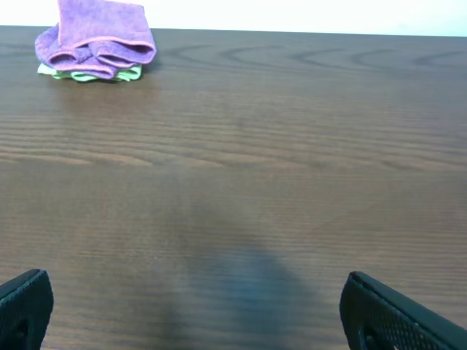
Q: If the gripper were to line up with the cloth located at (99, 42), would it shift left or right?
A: left
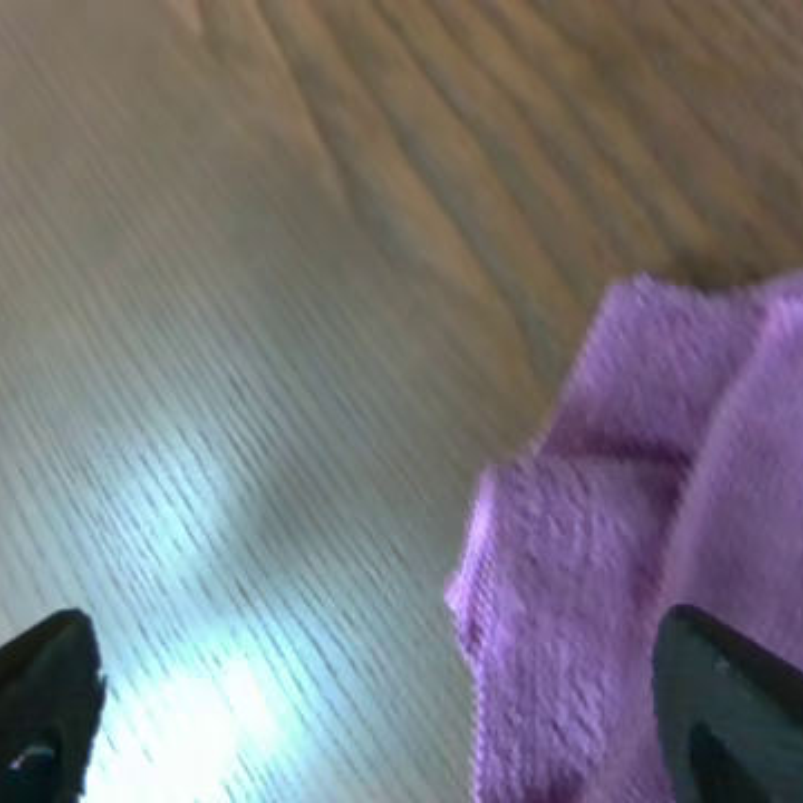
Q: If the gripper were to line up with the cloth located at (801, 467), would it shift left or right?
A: right
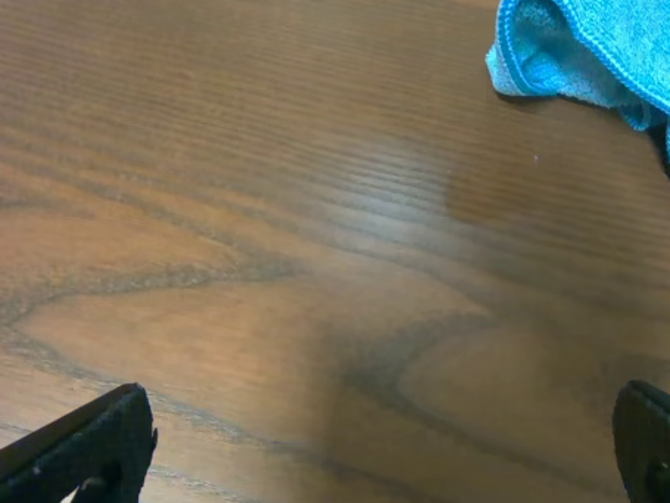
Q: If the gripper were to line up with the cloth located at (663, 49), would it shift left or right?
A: right
